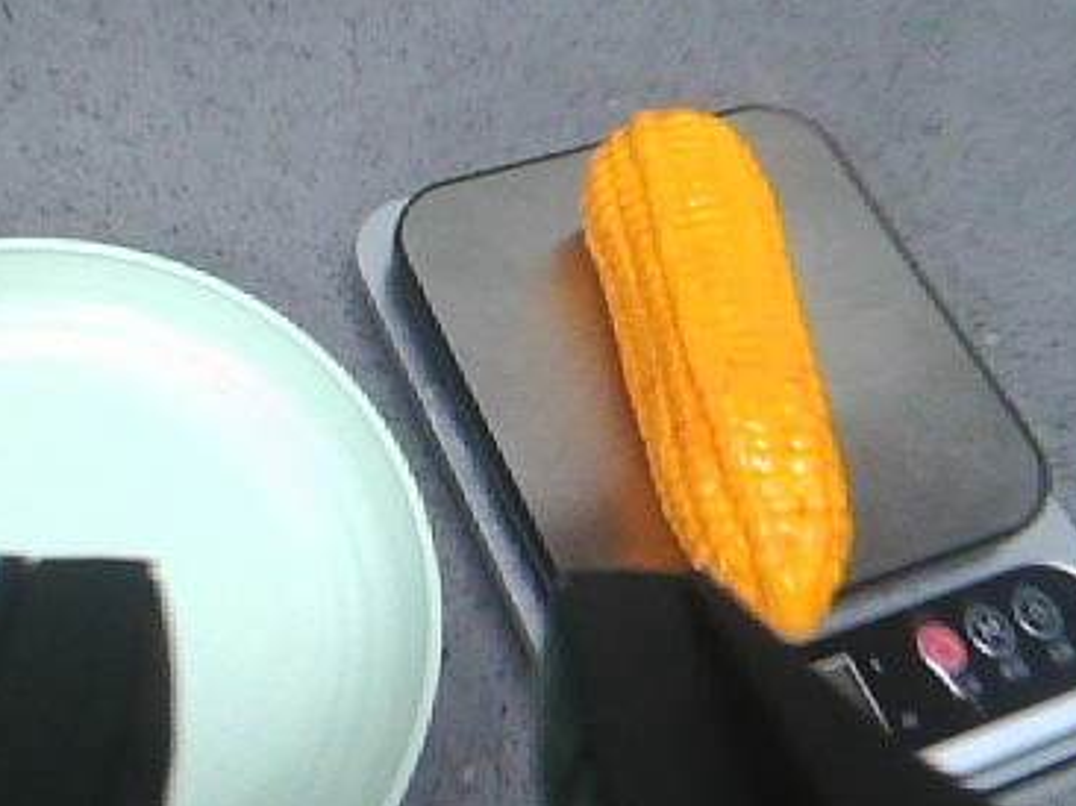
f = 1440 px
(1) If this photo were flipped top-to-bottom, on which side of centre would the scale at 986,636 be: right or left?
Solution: Right
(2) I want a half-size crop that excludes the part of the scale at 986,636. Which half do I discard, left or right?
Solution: Right
